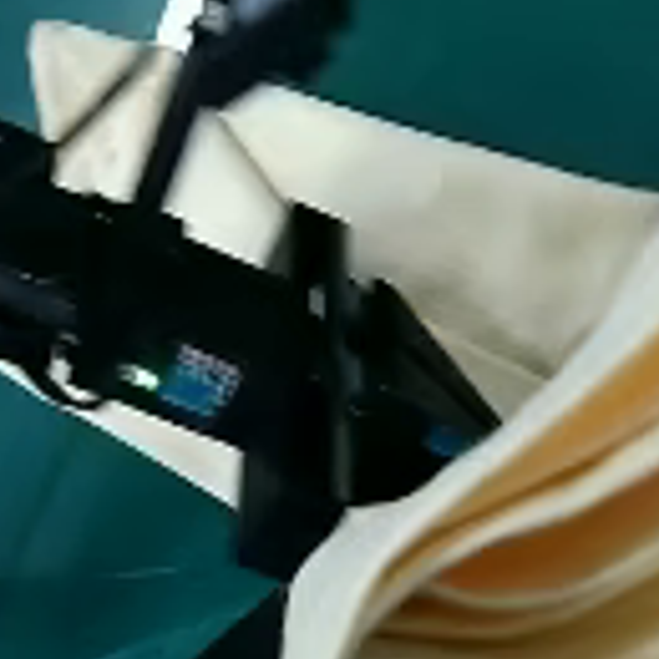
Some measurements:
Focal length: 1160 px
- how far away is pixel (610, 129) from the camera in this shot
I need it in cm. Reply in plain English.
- The range from the camera to pixel (610, 129) is 42.9cm.
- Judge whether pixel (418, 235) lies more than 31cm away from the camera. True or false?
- True.
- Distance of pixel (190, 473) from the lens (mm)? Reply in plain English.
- The depth of pixel (190, 473) is 534mm.
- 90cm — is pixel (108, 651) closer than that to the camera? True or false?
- True.
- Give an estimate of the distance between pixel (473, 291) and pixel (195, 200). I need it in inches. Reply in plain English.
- The direct distance between pixel (473, 291) and pixel (195, 200) works out to 5.8in.
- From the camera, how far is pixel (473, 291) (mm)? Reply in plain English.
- The distance from the camera to pixel (473, 291) is 452mm.
